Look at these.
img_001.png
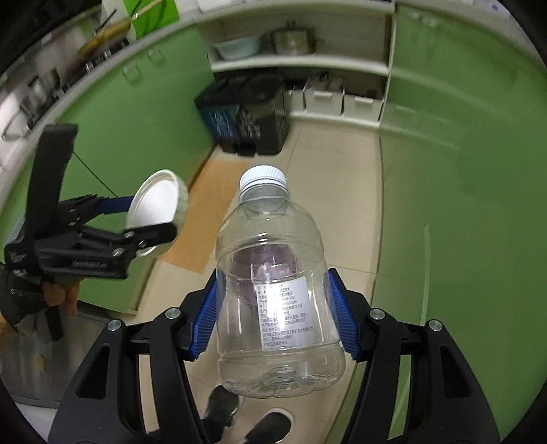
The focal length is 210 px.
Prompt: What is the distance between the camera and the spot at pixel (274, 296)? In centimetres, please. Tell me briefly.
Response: 9 centimeters.

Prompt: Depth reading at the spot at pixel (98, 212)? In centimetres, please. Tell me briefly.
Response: Close to 17 centimeters.

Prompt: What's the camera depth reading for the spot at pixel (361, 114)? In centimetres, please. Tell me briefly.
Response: It's about 96 centimeters away.

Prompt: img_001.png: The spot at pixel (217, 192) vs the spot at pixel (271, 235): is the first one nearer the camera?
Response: No.

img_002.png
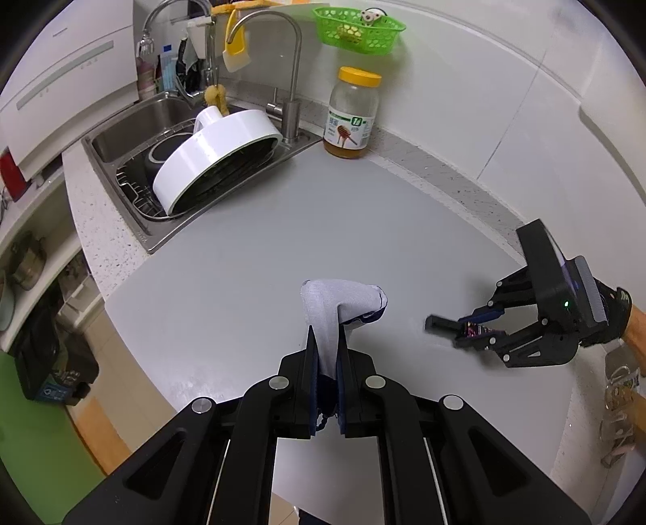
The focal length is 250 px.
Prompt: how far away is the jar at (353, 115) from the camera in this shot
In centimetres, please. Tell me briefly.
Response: The camera is 36 centimeters from the jar at (353, 115).

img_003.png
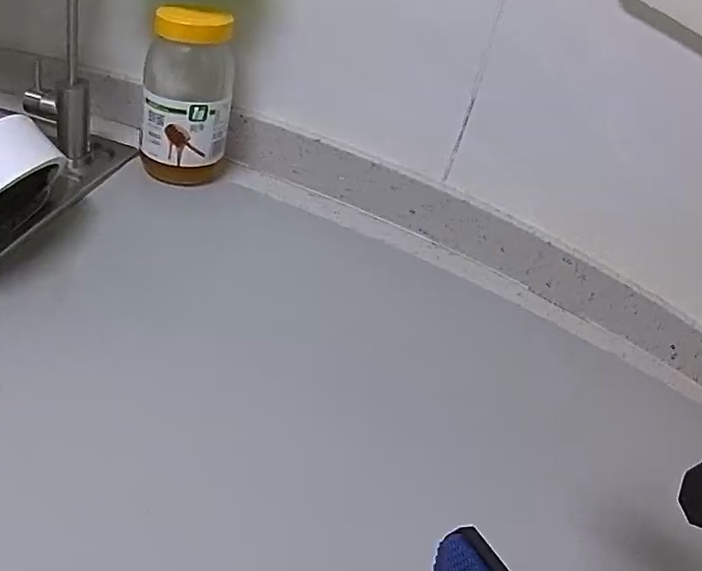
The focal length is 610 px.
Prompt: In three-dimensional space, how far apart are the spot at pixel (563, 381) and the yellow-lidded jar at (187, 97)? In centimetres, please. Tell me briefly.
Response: Looks like 43 centimeters.

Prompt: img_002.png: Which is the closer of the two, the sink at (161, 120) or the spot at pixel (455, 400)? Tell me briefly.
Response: Should be the spot at pixel (455, 400).

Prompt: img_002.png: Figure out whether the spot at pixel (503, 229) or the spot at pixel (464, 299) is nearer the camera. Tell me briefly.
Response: The spot at pixel (464, 299) is the nearer one.

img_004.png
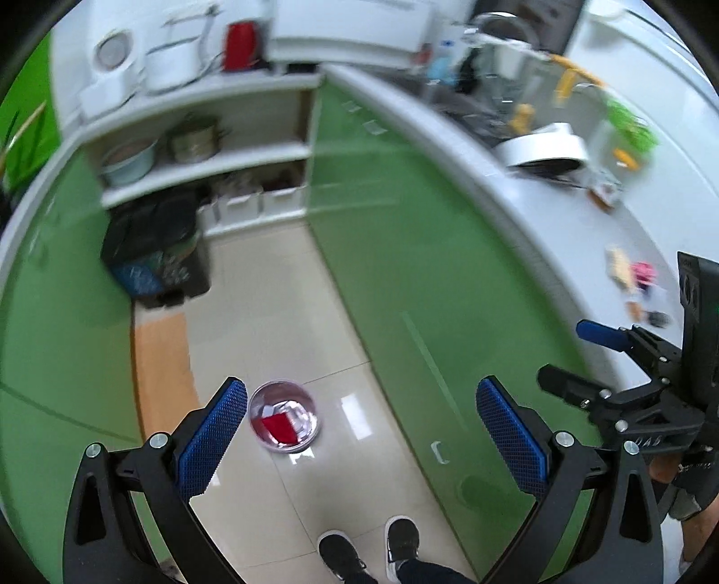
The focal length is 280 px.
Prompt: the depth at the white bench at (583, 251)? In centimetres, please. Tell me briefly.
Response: Close to 32 centimeters.

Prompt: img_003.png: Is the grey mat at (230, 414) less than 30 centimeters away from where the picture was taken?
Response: No.

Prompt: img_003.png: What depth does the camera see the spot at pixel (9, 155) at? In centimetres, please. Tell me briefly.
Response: The depth is 39 centimeters.

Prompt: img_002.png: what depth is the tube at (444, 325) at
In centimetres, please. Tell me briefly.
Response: 27 centimeters, roughly.

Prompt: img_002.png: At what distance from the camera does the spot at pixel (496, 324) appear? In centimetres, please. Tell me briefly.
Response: Approximately 30 centimeters.

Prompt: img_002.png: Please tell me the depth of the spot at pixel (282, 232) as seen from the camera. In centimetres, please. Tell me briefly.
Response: Close to 33 centimeters.

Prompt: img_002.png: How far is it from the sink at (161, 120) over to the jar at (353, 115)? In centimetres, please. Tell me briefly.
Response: Best guess: 78 centimeters.

